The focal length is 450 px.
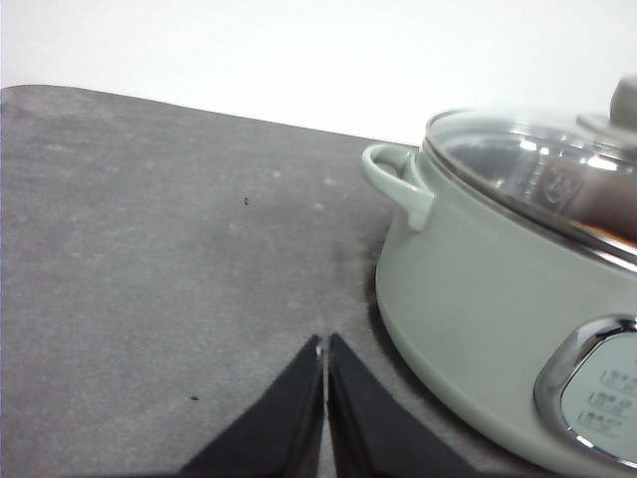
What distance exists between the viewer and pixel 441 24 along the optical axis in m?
0.669

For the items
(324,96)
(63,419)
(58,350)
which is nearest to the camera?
(63,419)

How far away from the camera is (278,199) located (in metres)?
0.487

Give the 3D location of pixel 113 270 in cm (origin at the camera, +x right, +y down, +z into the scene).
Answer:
(-15.9, 2.3, 33.2)

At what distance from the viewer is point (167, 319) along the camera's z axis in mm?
300

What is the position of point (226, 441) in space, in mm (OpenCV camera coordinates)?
(-18, 36, 80)

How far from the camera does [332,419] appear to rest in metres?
0.111

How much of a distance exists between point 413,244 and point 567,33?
1.983 ft

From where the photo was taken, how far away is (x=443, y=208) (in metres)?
0.244

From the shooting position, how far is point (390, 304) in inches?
11.58

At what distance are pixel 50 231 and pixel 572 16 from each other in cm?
73.6

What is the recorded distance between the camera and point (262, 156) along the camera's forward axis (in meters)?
0.587

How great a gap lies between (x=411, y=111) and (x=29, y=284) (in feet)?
1.939

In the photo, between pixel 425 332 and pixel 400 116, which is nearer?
pixel 425 332

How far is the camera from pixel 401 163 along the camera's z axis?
315mm

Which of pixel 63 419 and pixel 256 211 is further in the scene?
pixel 256 211

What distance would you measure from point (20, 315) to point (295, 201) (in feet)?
0.906

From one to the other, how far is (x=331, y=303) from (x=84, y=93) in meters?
0.544

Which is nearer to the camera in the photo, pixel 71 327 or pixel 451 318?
pixel 451 318

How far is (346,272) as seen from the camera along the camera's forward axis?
390 millimetres

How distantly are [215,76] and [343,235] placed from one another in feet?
1.259

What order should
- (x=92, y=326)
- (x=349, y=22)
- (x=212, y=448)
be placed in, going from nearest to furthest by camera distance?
(x=212, y=448) → (x=92, y=326) → (x=349, y=22)

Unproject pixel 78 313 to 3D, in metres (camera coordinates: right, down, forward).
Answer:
(-0.161, 0.048, 0.289)
